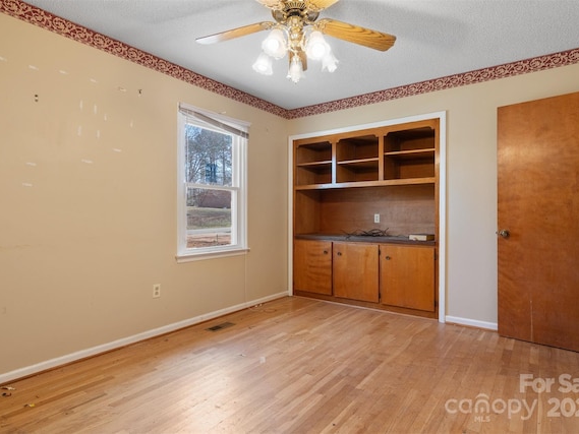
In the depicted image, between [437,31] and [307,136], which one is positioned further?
[307,136]

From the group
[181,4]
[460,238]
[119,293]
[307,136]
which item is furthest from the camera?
[307,136]

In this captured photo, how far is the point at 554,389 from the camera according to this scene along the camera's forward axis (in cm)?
216

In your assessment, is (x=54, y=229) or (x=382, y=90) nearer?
(x=54, y=229)

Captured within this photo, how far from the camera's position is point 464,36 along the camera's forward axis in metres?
2.67

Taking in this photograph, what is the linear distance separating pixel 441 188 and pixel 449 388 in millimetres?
2069

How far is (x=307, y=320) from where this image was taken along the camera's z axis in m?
3.63

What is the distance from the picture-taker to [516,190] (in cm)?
302

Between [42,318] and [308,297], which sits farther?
[308,297]

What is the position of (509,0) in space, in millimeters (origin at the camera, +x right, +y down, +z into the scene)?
(1422, -1400, 2227)

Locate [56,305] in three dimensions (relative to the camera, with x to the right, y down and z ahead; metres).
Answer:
(-1.68, 0.64, 2.58)

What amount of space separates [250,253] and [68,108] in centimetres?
232

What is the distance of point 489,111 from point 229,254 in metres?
3.03

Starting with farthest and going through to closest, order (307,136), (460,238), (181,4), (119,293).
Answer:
(307,136)
(460,238)
(119,293)
(181,4)

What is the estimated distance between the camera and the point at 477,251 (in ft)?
11.1

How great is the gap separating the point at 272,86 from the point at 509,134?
237 centimetres

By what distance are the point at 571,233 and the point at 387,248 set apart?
1.66 metres

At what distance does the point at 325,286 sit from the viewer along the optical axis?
445 centimetres

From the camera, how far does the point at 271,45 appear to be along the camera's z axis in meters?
2.01

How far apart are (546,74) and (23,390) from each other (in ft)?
15.3

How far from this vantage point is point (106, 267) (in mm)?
2849

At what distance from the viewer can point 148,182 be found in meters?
3.14

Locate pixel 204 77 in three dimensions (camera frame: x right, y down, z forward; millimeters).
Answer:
(-864, -1413, 3581)
